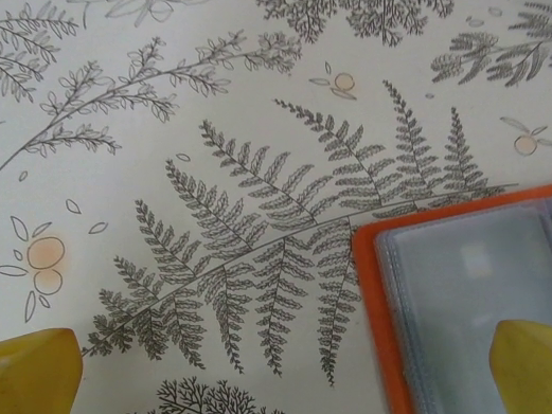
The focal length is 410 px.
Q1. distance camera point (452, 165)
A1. about 15.4 cm

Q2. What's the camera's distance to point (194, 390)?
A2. about 13.8 cm

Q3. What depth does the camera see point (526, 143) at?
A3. about 15.7 cm

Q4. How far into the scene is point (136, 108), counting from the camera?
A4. about 15.5 cm

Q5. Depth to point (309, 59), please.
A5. about 16.1 cm

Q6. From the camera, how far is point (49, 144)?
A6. about 15.1 cm

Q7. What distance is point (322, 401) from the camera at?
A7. about 13.8 cm

